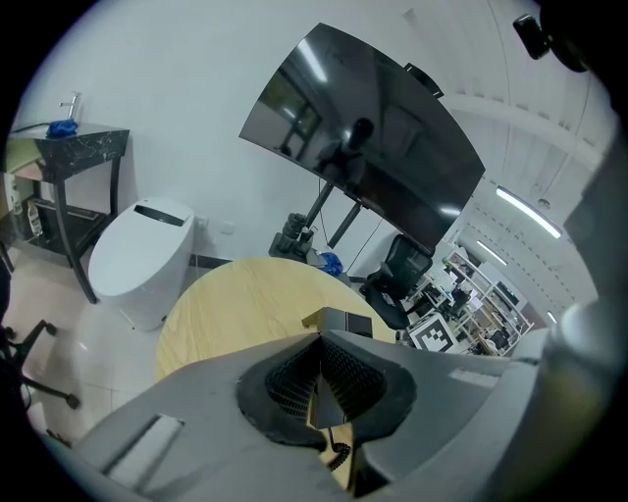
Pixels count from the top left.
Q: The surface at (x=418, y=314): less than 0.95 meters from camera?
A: no
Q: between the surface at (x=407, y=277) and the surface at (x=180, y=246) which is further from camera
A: surface at (x=407, y=277)
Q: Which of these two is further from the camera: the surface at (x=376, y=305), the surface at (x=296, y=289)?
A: surface at (x=376, y=305)
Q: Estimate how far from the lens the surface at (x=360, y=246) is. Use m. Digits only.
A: 1.652
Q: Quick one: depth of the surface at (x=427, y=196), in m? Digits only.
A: 0.594
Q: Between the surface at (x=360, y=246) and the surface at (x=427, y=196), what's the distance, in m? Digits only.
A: 1.079
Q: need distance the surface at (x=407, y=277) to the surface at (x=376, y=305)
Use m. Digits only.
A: 0.491
